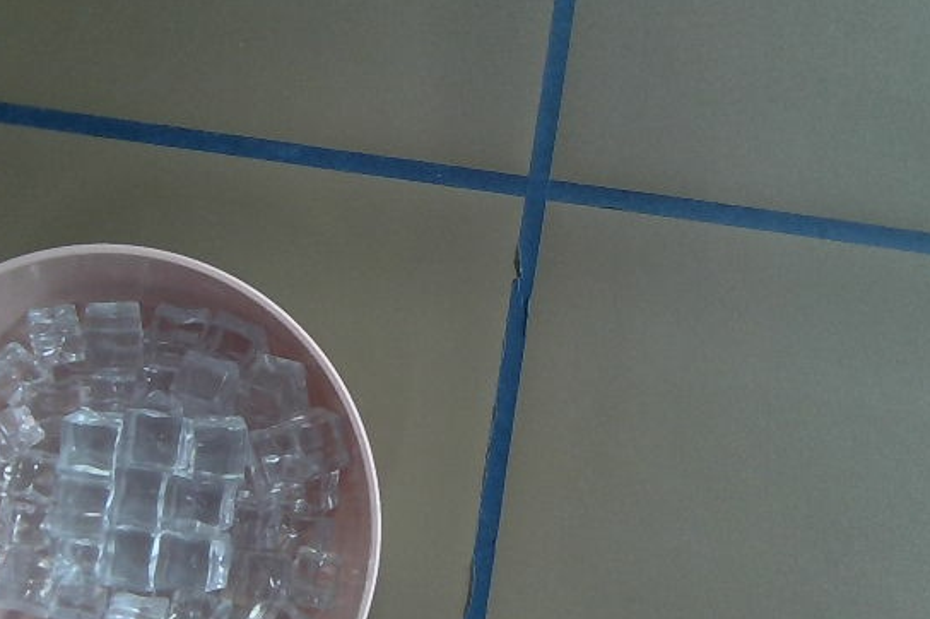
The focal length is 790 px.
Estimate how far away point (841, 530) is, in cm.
37.6
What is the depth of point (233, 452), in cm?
32.5
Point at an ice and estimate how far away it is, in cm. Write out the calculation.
Position in the image: (55, 334)
Endpoints: (52, 306), (59, 364)
Apparent span = √((59 − 52)² + (364 − 306)²) = 58 px
True span ≈ 2.4 cm
Depth = focal length × true span / apparent span = 790 × 2.4 / 58 = 32.7 cm
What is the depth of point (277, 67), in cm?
38.7
